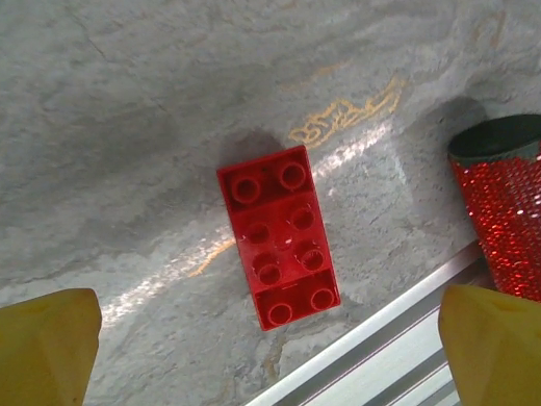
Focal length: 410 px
Which way should the camera turn, right or left, for the red glitter cylinder at x=522, y=219 to leave the frame before whatever is at the centre of the current view does?
(A) right
(B) left
Answer: (B) left
Seen from the camera, does reaching the lone red brick at x=278, y=236 from its right put the hand between the red glitter cylinder at x=522, y=219 and the lone red brick at x=278, y=236?
(A) yes
(B) no
Answer: (A) yes
